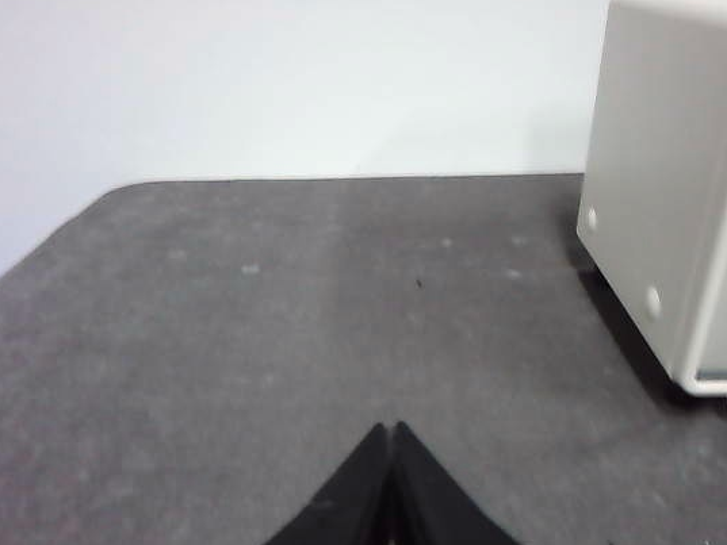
I need to know which of point (416, 19) and point (279, 348) is farther from the camera.
point (416, 19)

Could you estimate how much farther point (218, 148) is from the camera than point (99, 463)? A rough figure will do. Write numbers in words.
forty-one centimetres

Between point (218, 148) and point (99, 463), how far is it? A rough figure will do. Write numbers in words.
forty-eight centimetres

Tell me the distance from the viewpoint to point (370, 541). A rough figure will do. Write numbers in words.
nine centimetres

depth of point (130, 461)
A rough figure will do. Write numbers in words.
thirty-three centimetres

If you stretched a string from point (130, 461) straight to point (416, 19), how long would it be? A rough figure will do. Write numbers in words.
fifty-four centimetres

